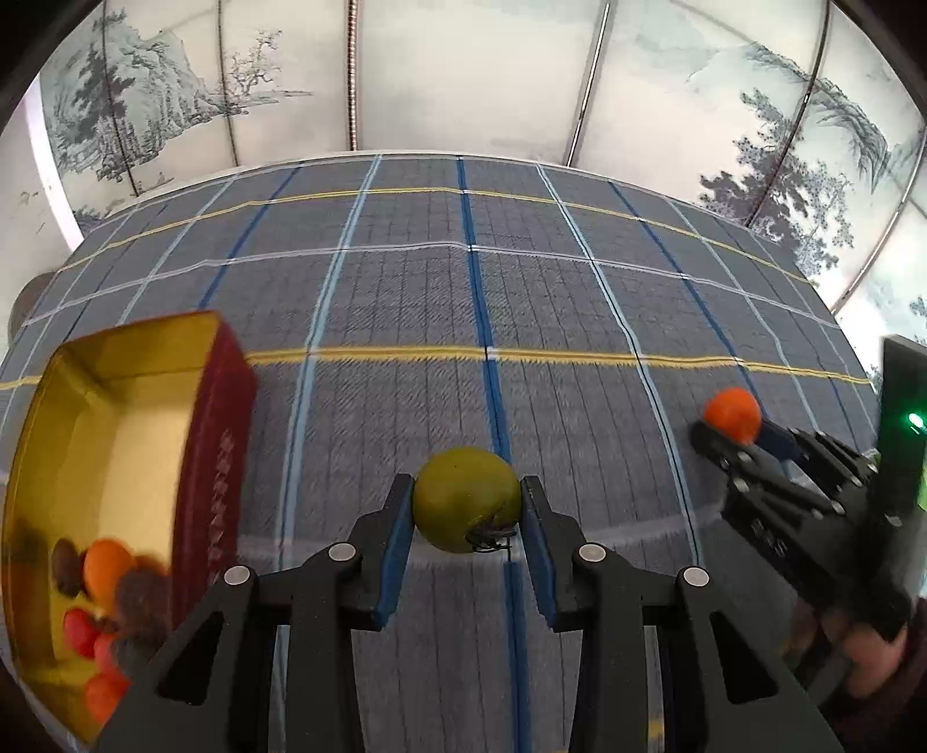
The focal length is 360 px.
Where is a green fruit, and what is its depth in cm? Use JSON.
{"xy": [467, 508], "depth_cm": 10.1}
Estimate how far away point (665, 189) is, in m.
0.64
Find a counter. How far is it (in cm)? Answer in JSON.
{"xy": [580, 302], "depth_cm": 24.1}
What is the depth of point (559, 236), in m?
0.29
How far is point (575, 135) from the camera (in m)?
0.61
